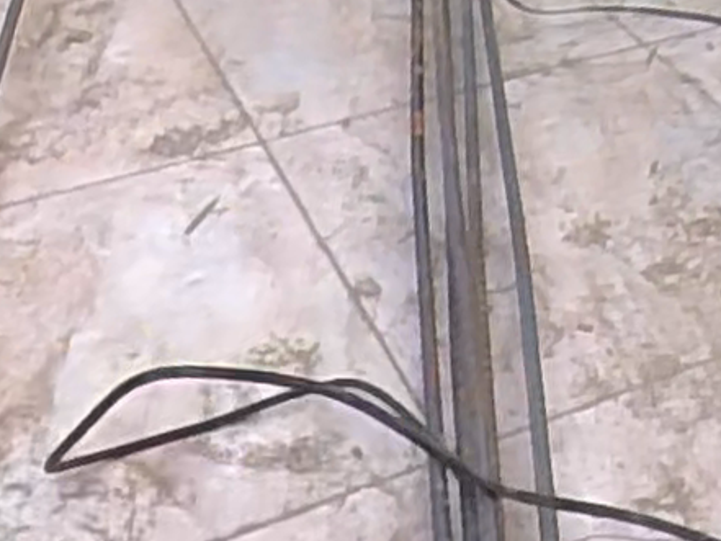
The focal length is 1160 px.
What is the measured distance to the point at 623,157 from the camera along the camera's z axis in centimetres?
99.6

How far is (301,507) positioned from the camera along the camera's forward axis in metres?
0.736

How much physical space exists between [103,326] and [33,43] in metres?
0.478

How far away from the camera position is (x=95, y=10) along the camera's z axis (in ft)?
4.213

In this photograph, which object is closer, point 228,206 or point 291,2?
point 228,206

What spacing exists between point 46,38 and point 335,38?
0.997ft

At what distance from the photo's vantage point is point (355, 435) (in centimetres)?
76.7

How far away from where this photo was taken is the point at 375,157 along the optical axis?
1.014 m

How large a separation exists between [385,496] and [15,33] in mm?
747

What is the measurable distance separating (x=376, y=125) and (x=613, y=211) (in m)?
0.240

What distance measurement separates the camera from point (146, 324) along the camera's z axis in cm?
86.4

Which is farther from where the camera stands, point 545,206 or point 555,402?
point 545,206

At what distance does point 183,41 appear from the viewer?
3.960 feet

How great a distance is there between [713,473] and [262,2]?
793 millimetres

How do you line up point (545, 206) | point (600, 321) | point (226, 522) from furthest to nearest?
1. point (545, 206)
2. point (600, 321)
3. point (226, 522)

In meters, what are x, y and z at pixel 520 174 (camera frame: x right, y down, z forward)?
(0.137, -0.082, 0.985)

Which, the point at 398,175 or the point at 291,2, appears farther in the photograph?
the point at 291,2

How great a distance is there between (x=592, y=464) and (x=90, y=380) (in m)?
0.349

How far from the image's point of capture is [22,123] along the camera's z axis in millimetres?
1102

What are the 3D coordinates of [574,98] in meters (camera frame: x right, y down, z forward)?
(0.201, -0.161, 1.072)

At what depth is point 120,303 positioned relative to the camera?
0.891 metres

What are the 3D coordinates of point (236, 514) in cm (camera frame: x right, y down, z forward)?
(-7.5, 14.9, 73.5)

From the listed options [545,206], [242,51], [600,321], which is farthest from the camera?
[242,51]
